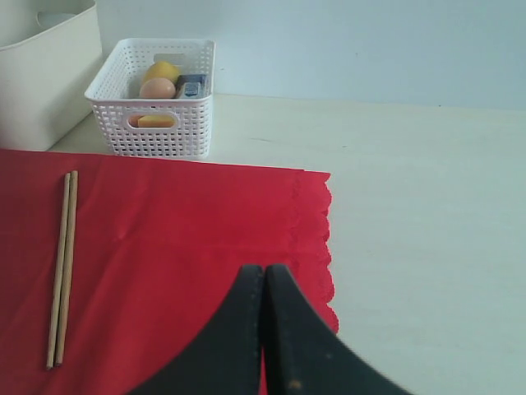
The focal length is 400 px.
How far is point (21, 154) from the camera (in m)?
0.501
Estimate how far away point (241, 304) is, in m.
0.092
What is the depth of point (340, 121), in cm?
61.9
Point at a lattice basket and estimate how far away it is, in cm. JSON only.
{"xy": [112, 92], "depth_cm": 56.3}
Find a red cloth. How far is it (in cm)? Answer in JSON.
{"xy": [168, 230], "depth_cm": 41.7}
